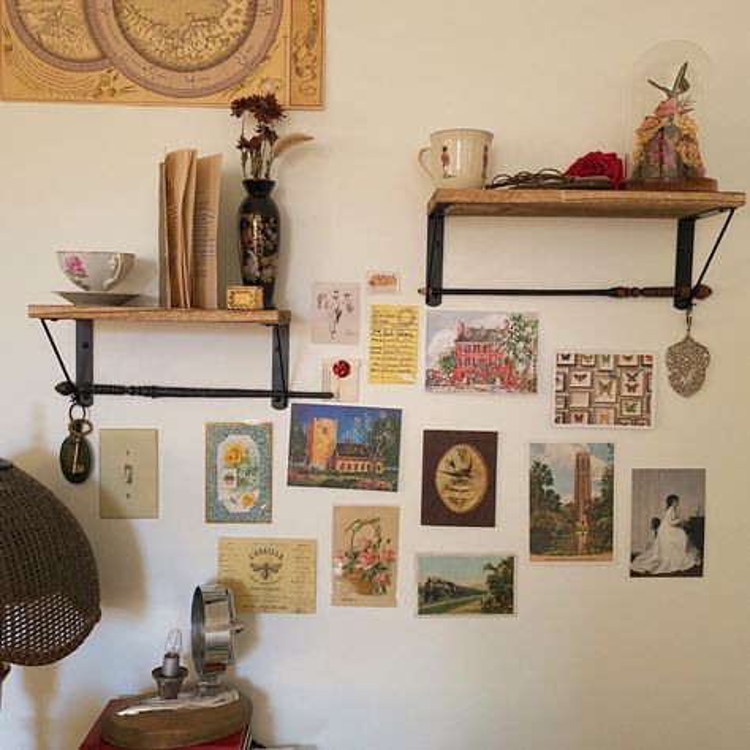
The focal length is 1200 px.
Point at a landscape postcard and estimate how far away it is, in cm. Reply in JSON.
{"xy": [465, 584], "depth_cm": 166.5}
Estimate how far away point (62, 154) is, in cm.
162.4
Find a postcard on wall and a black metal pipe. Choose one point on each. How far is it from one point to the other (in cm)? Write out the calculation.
Postcard on wall: at (571, 502), depth ≈ 166.7 cm
Black metal pipe: at (185, 393), depth ≈ 163.9 cm
Gap across the image ≈ 55.1 cm
Depth gap = 166.7 - 163.9 = 2.8 cm
Total distance = √(gap across the image² + depth gap²) = √(55.1² + 2.8²) = 55.2 cm
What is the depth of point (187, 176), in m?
1.539
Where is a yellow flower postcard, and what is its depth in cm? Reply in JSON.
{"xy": [238, 472], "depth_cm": 165.3}
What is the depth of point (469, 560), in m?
1.665
